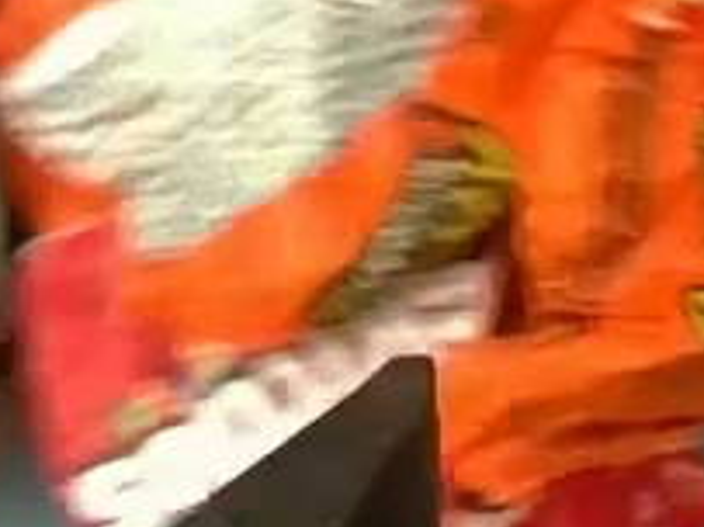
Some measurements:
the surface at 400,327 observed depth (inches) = 5.1
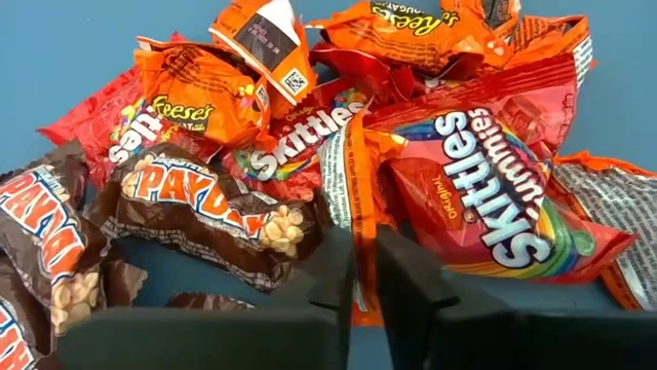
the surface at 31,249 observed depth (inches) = 4.3
